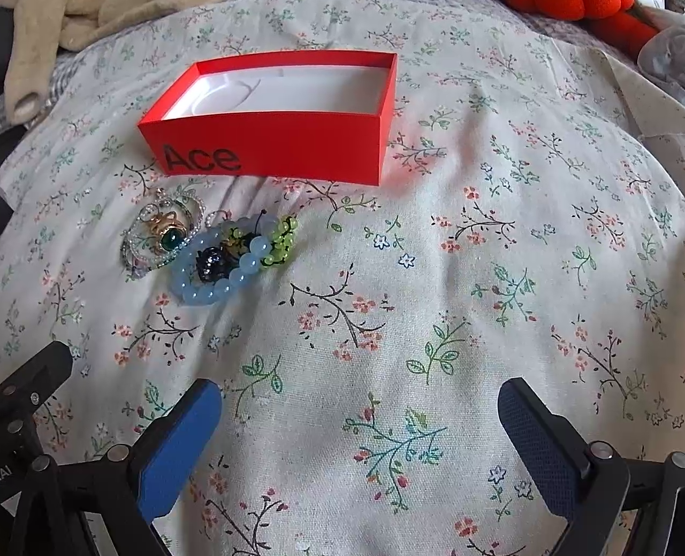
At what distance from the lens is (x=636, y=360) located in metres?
0.143

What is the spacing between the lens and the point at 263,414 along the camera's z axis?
136 mm

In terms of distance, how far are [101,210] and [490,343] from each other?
0.302 m

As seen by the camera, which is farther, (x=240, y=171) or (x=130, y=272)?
(x=240, y=171)

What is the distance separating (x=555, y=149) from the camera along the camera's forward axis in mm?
236

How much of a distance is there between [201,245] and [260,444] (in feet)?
0.432

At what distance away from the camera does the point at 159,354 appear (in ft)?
0.530

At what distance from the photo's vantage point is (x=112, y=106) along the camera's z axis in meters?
0.303

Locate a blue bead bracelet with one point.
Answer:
(212,290)

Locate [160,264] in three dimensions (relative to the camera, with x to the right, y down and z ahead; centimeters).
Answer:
(-12.1, -1.0, 19.4)

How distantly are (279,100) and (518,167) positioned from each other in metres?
0.191

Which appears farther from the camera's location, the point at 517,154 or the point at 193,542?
the point at 517,154

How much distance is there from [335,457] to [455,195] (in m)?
0.173

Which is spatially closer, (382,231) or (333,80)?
(382,231)

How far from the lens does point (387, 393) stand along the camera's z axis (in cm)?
14.3

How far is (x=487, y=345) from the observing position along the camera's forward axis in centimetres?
15.6

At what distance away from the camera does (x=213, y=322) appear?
174 millimetres

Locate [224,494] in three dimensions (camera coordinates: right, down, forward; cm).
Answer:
(-5.4, 9.6, 11.6)
